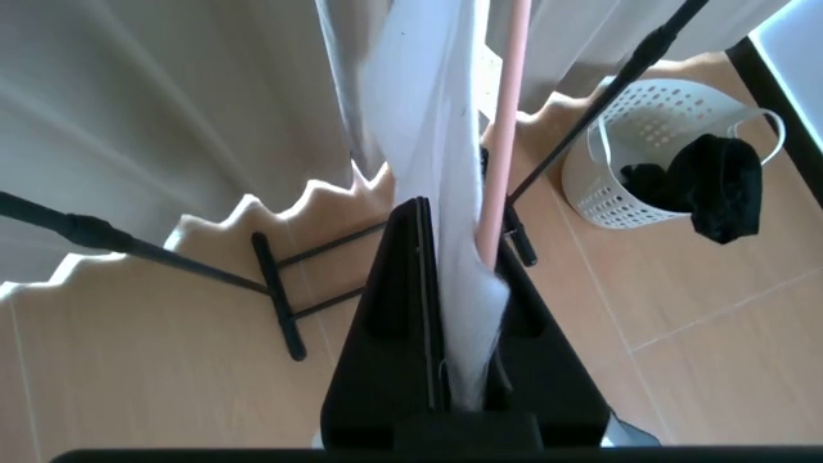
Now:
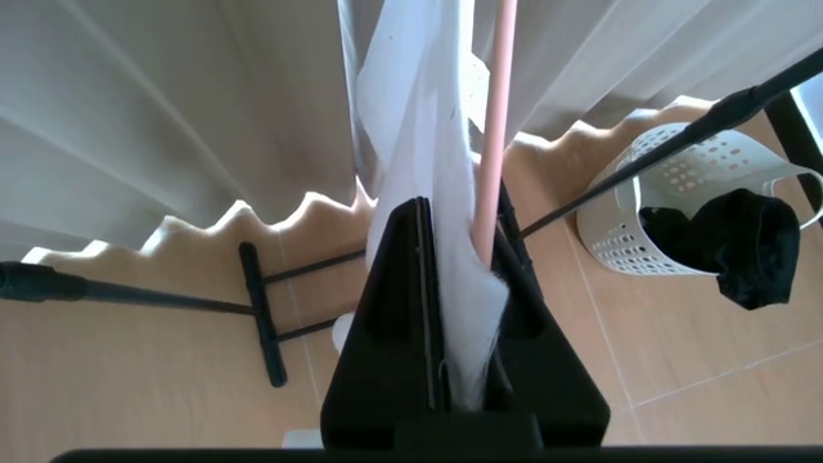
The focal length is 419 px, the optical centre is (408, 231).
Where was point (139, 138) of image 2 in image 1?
[157, 134]
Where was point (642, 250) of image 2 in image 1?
[619, 199]
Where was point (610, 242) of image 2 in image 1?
[592, 198]
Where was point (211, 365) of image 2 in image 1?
[236, 346]
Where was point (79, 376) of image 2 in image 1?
[118, 366]
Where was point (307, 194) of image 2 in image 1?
[310, 182]
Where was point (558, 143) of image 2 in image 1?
[539, 115]
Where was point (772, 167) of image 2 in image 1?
[734, 112]
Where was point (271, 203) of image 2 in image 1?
[277, 192]
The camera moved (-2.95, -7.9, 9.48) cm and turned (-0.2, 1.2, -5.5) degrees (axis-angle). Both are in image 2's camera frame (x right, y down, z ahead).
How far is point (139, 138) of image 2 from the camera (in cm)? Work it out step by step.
Match in image 1: (157, 134)
Lens distortion: small
Without the rotation = (157, 134) rotated by (0.2, -1.2, 5.5) degrees = (155, 107)
Parallax in y = 107 − 138 = -31 px
Pixels from centre = 107 − 231 = -124 px
Depth = (focal length × move down − pixels from centre × move ahead) ÷ parallax = (419 × (-7.9) − (-124) × 9.48) ÷ (-31) = (-3310.1 − (-1175.52)) ÷ (-31) = -2134.58 ÷ (-31) = 68.9 cm
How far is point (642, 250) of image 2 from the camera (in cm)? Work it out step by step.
Match in image 1: (619, 199)
Lens distortion: small
Without the rotation = (619, 199) rotated by (0.2, -1.2, 5.5) degrees = (610, 218)
Parallax in x = 610 − 642 = -32 px
Pixels from centre = 610 − 408 = 202 px
Depth = (focal length × move right − pixels from centre × move ahead) ÷ parallax = (419 × (-2.95) − 202 × 9.48) ÷ (-32) = (-1236.05 − 1914.96) ÷ (-32) = -3151.01 ÷ (-32) = 98.5 cm
